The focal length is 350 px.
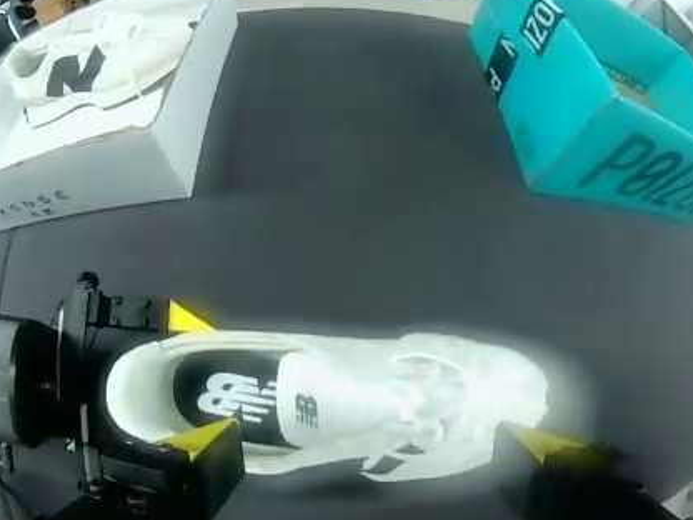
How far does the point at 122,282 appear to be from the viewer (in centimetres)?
27.1

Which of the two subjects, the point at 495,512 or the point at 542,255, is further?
the point at 542,255

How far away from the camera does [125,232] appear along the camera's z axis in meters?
0.286

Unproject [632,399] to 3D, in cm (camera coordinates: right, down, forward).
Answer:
(30.8, 14.2, 26.4)

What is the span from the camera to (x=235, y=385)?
0.691 ft

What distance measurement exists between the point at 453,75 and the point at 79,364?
1.535 feet

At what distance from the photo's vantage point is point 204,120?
322 millimetres

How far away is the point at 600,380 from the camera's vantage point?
26.9cm

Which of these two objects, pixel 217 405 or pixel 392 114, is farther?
pixel 392 114

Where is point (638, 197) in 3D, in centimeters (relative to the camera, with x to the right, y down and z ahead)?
(34.9, -8.9, 31.3)

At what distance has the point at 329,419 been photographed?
17.1 centimetres

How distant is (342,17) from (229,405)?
0.486 metres

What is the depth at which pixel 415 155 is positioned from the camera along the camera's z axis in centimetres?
33.1

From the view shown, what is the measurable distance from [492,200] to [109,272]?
0.370 metres

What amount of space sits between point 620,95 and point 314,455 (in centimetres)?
32.6

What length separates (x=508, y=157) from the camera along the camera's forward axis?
343mm

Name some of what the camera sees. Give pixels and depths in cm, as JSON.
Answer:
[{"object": "sneaker", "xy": [350, 392], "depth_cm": 17.2}]

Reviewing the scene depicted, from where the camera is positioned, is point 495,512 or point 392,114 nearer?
point 495,512
